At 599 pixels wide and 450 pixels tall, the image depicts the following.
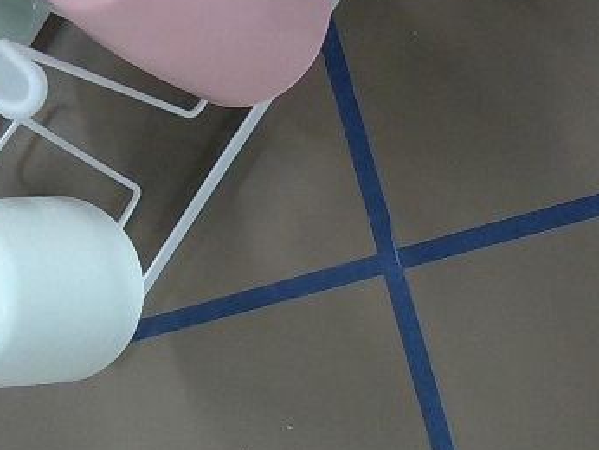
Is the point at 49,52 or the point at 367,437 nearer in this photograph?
the point at 367,437

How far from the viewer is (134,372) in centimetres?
39.9

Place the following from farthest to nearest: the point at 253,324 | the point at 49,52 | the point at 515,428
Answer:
the point at 49,52 → the point at 253,324 → the point at 515,428

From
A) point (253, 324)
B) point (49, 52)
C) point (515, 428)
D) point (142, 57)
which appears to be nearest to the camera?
point (142, 57)

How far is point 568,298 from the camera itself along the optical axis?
36.2cm

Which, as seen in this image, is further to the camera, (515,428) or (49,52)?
(49,52)

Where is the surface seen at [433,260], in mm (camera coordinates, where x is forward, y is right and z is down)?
(374, 62, 17)

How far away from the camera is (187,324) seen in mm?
395

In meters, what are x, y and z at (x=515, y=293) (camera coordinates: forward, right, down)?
(0.366, 0.097, 0.031)

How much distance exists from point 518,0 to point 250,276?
0.178 m

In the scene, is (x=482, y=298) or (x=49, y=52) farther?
(x=49, y=52)

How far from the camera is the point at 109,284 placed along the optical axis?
0.957 ft

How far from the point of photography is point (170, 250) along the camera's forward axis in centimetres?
39.7

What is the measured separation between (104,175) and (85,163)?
0.013m

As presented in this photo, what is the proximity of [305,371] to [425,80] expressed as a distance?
0.486 ft

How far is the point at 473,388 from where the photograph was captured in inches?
14.43

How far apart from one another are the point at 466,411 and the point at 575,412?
1.86 inches

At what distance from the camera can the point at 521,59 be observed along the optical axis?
1.223 feet

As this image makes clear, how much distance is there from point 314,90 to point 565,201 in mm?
127

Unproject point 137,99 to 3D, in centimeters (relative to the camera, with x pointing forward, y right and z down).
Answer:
(40.8, -8.2, -6.3)

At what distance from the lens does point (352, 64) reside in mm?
388

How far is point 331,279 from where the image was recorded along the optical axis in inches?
15.08

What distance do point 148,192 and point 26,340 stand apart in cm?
16.1
